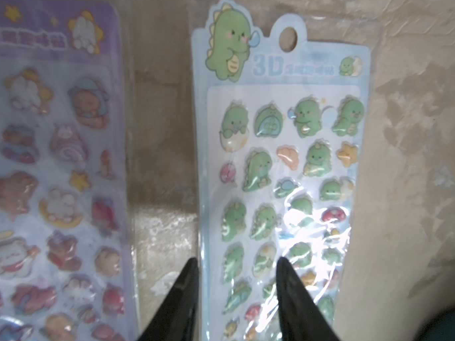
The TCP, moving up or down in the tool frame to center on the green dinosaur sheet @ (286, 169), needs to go 2.2 centimeters up.
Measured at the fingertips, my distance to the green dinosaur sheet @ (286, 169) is 5.0 centimeters.
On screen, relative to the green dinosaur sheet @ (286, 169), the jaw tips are lower.
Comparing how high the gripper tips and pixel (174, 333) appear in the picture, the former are higher.
